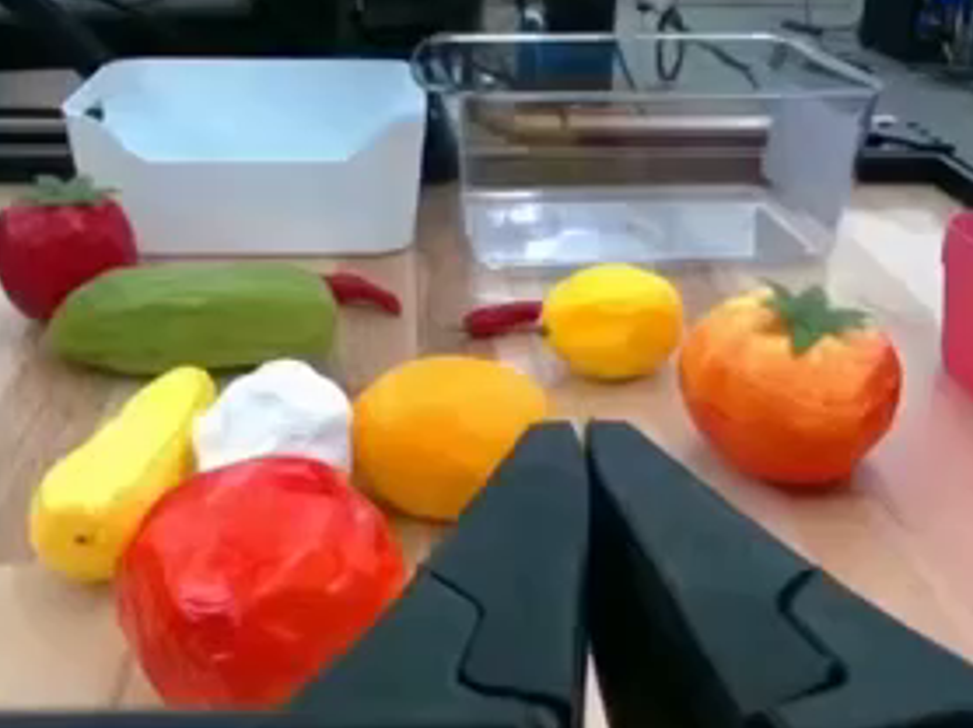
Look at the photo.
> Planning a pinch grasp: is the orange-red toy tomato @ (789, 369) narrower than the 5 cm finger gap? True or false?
false
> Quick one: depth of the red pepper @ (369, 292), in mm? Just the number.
565
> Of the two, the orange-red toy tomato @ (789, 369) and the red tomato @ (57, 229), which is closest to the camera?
orange-red toy tomato
